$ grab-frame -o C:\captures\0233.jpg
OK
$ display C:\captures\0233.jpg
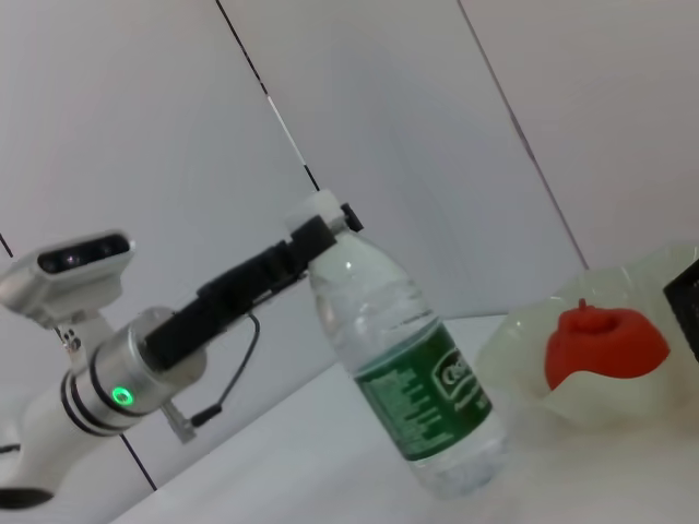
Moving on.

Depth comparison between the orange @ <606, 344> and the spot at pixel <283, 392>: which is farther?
the spot at pixel <283, 392>
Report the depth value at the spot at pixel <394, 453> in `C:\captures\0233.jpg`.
around 58.6 centimetres
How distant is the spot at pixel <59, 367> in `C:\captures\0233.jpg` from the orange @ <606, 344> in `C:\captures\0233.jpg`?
around 65.0 centimetres
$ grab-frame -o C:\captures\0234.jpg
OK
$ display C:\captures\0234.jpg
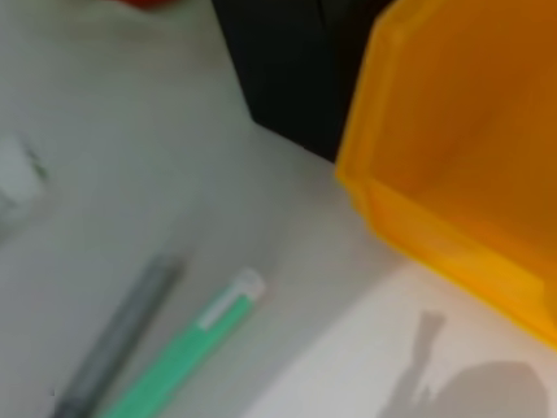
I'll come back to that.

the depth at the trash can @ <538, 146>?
around 38.6 centimetres
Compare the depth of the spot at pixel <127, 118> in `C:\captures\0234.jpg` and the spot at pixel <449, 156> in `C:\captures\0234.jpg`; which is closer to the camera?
the spot at pixel <449, 156> in `C:\captures\0234.jpg`
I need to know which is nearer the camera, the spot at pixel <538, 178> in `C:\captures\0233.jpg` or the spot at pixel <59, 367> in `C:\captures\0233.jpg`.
the spot at pixel <538, 178> in `C:\captures\0233.jpg`
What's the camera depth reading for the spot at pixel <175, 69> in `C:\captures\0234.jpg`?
around 47.1 centimetres
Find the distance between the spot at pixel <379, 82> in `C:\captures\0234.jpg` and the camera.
around 30.0 centimetres
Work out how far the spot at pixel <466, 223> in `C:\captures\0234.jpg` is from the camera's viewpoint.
around 37.1 centimetres
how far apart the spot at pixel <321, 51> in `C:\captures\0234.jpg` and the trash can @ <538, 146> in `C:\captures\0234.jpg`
around 12.9 centimetres
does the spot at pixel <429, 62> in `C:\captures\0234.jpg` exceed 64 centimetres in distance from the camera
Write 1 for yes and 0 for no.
0
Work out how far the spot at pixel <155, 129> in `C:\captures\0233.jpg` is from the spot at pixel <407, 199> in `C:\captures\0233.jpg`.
around 35.2 centimetres
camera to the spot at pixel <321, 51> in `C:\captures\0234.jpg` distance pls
around 33.1 centimetres
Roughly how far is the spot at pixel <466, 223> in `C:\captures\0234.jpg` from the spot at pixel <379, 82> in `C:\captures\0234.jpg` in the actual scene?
around 10.4 centimetres
